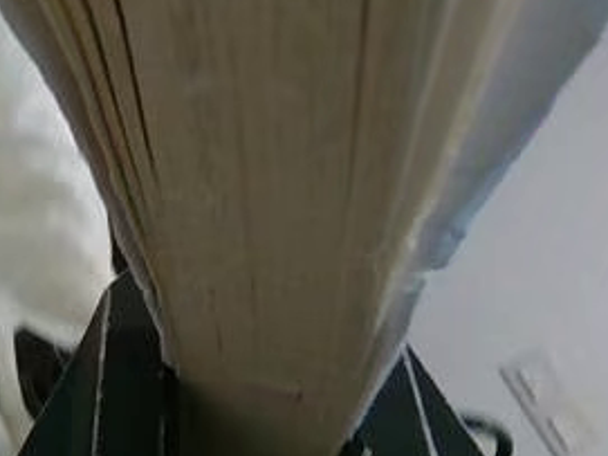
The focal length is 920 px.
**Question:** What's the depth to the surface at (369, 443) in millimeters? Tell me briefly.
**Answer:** The camera is 74 mm from the surface at (369, 443).

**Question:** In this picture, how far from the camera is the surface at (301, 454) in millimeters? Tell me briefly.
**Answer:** 79 mm, roughly.

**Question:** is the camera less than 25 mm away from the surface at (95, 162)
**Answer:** no

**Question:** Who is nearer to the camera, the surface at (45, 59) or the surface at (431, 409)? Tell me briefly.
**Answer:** The surface at (45, 59) is closer.

